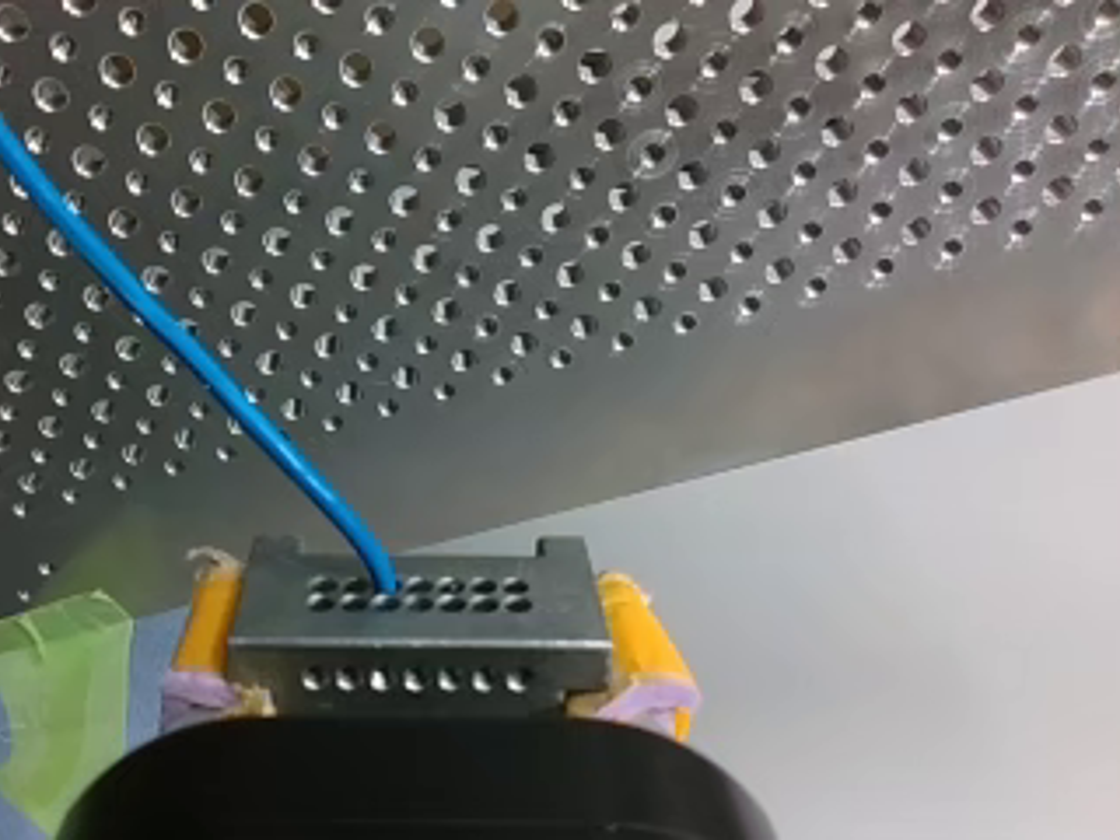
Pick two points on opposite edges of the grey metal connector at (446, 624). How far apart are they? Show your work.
Physical span ≈ 4.1 cm
Endpoints: (232, 624), (607, 624)
Apparent span = 607 − 232 = 375 px
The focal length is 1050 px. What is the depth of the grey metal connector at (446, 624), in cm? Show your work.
Distance from the camera = focal length × physical span ÷ apparent span = 1050 × 4.1 ÷ 375 = 11.5 cm
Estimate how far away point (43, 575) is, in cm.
40.5
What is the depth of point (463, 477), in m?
0.376
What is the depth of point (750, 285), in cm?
32.7
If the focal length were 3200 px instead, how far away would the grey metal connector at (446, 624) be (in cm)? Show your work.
Distance from the camera = focal length × physical span ÷ apparent span = 3200 × 4.1 ÷ 375 = 35.0 cm
